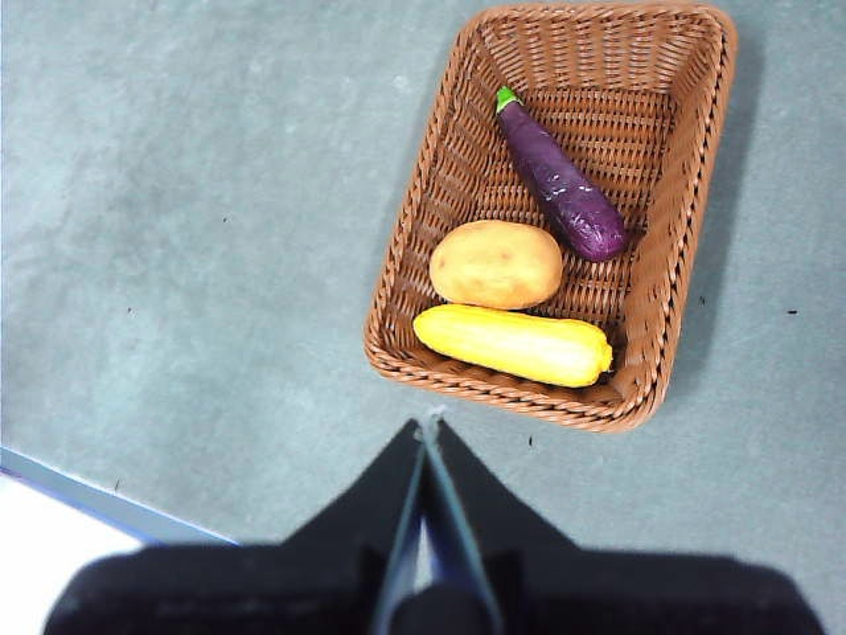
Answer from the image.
Q: If the camera had to face away from the purple eggplant, which way would it rotate, right or left?
A: left
Q: If you had to point to where the purple eggplant is, would you point right or left of centre?
A: right
